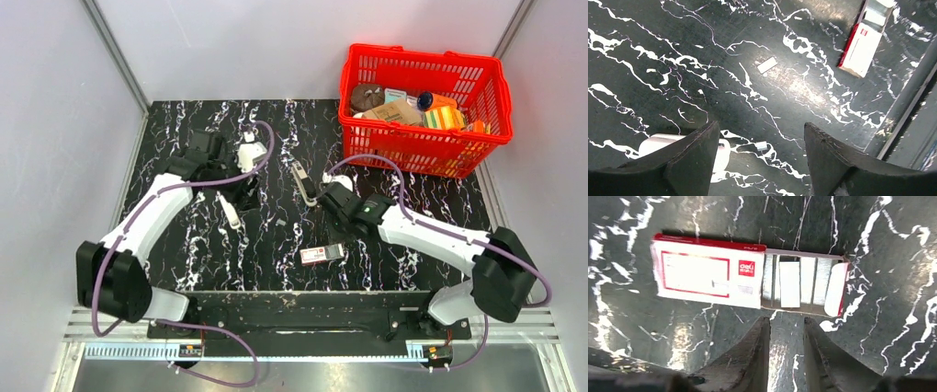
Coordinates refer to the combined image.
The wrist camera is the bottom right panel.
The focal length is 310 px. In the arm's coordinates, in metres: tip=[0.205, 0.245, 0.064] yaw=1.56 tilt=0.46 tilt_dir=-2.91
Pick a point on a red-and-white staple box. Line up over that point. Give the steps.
Red-and-white staple box: at (710, 273)
Going straight down, the gripper lands at: (796, 288)
Error right in the picture: about -0.052 m
Error up in the picture: about 0.011 m
Picture right, in the arm's axes = (cos(yaw), sin(yaw)) = (cos(1.56), sin(1.56)) = (0.011, 1.000)
Picture up, in the arm's axes = (-sin(yaw), cos(yaw)) = (-1.000, 0.011)
Move = error right * picture right + error up * picture up = -0.052 * (0.011, 1.000) + 0.011 * (-1.000, 0.011) = (-0.012, -0.052) m
Target = tip + move = (0.205, 0.245) + (-0.012, -0.052) = (0.193, 0.193) m
Length of the move = sqrt((-0.012)^2 + (-0.052)^2) = 0.053 m
Lined up before the move (within 0.02 m)? 0.053 >= 0.02, so no
